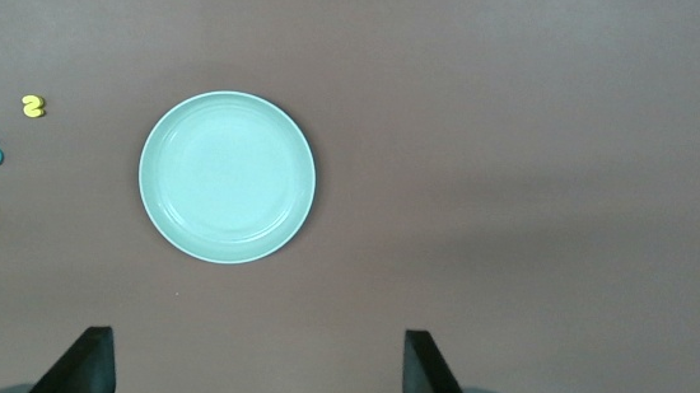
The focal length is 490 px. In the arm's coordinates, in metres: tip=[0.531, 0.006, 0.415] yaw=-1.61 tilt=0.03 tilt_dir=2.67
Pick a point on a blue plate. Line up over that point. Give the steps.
Blue plate: pixel (225, 160)
Going straight down, the gripper lands at: (287, 163)
Gap right in the image ≈ -0.071 m
Gap up in the image ≈ 0.004 m
Image right, in the arm's axes = (cos(yaw), sin(yaw)) = (cos(-1.61), sin(-1.61)) = (-0.039, -0.999)
Image up, in the arm's axes = (-sin(yaw), cos(yaw)) = (0.999, -0.039)
Move = gap right × image right + gap up × image up = -0.071 × (-0.039, -0.999) + 0.004 × (0.999, -0.039) = (0.007, 0.071) m
Goal = tip + move = (0.531, 0.006) + (0.007, 0.071) = (0.538, 0.077) m
Distance to move = √(0.007² + 0.071²) = 0.071 m
Lined up to begin with (within 0.02 m)? 0.071 ≥ 0.02, so no
